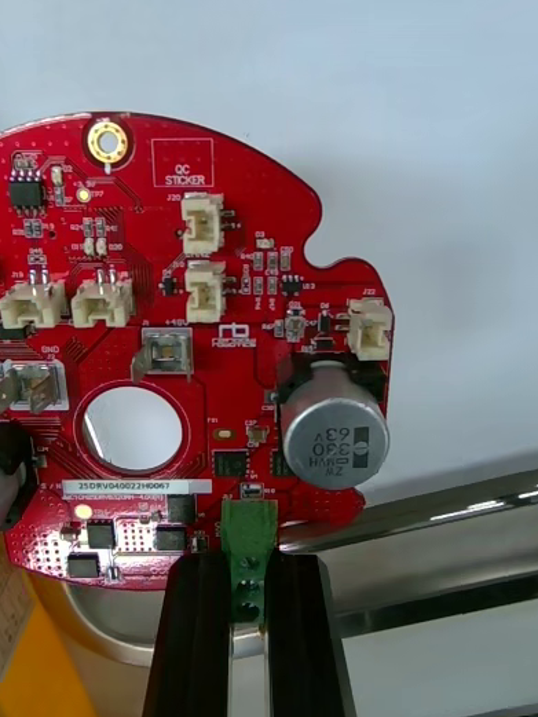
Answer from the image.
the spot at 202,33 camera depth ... 136 millimeters.
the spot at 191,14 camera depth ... 134 millimeters.
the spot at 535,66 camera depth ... 146 millimeters.
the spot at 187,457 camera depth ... 106 millimeters.
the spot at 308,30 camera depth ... 138 millimeters.
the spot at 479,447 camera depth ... 192 millimeters.
